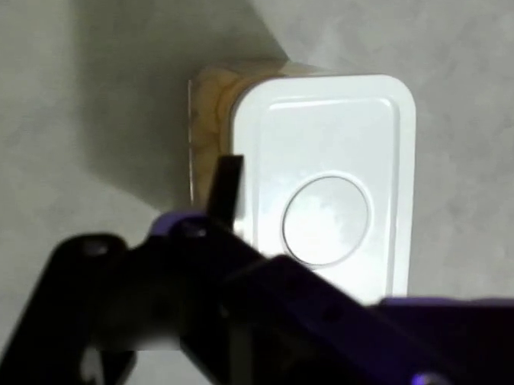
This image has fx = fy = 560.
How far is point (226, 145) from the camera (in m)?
0.281
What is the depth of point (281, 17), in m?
0.443
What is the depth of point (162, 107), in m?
0.422
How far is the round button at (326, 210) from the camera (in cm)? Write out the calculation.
Real size ~ 4.9 cm
Edges: (326, 177), (326, 264)
Size in the image = 264 - 177 = 87 px
Distance = focal length * real size / size in the image = 560 * 4.9 / 87 = 31.5 cm
